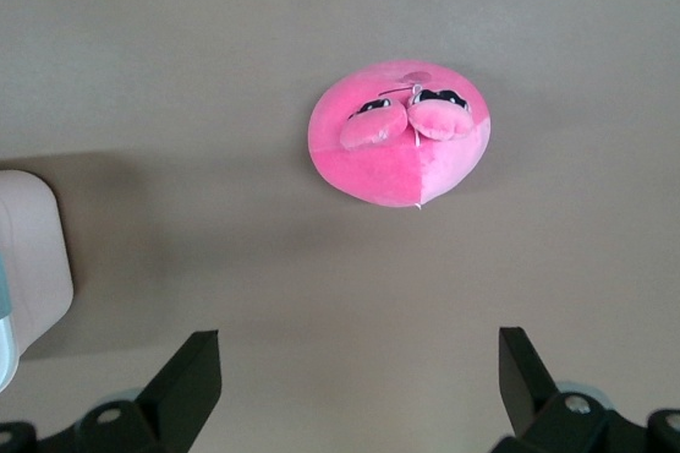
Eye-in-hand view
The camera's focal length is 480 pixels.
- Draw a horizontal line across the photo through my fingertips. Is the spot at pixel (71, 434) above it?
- no
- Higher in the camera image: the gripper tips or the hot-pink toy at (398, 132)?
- the hot-pink toy at (398, 132)
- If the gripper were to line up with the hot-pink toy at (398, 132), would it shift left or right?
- right
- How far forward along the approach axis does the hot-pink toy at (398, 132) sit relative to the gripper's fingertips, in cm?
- approx. 22.3 cm
